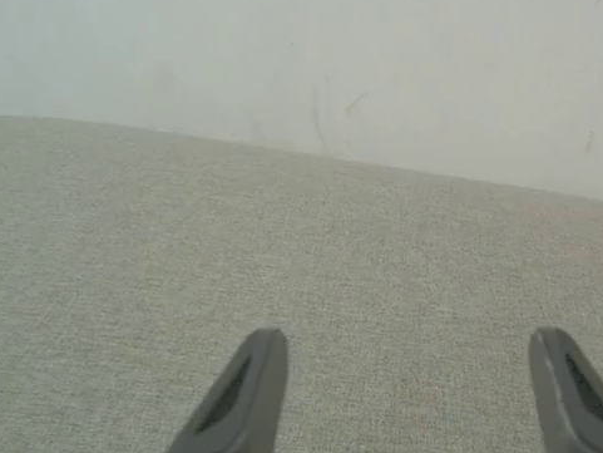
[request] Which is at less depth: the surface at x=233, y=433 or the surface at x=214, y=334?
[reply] the surface at x=233, y=433
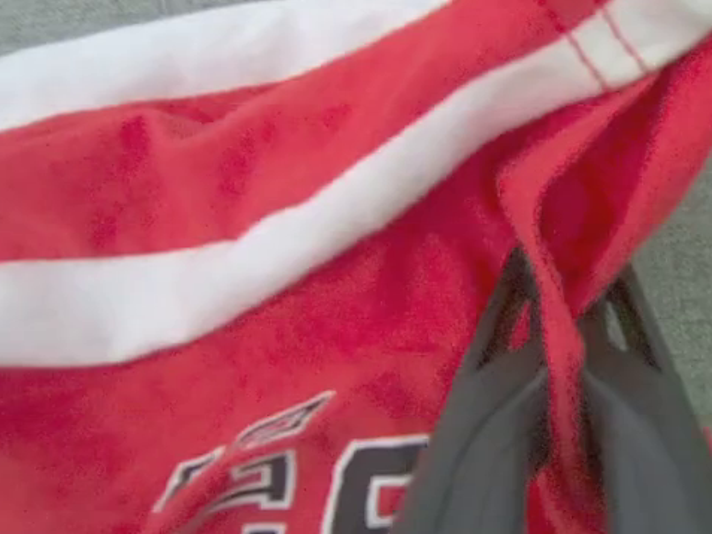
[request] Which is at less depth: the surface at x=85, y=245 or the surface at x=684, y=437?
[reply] the surface at x=684, y=437
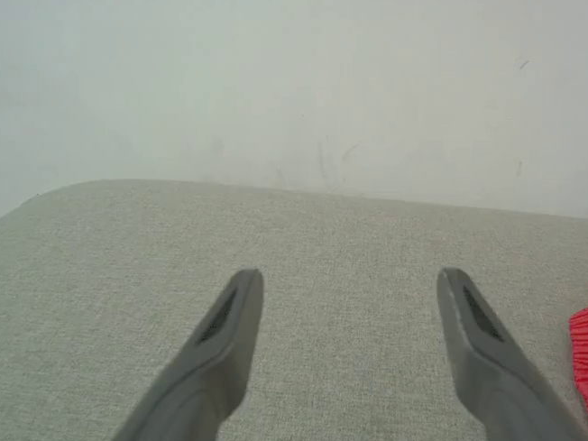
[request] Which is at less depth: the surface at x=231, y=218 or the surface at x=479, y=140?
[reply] the surface at x=231, y=218
